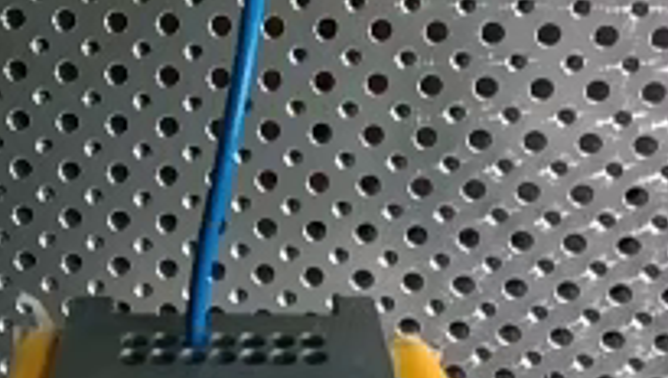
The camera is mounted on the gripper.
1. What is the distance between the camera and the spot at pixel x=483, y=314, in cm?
40.9 centimetres
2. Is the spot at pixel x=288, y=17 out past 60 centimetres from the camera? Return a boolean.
False
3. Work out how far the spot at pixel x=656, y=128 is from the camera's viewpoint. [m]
0.386 metres
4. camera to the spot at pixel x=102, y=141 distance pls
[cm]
38.3 centimetres
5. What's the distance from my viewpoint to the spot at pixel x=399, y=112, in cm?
38.8 centimetres
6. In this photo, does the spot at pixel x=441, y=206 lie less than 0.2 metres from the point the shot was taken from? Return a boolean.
False
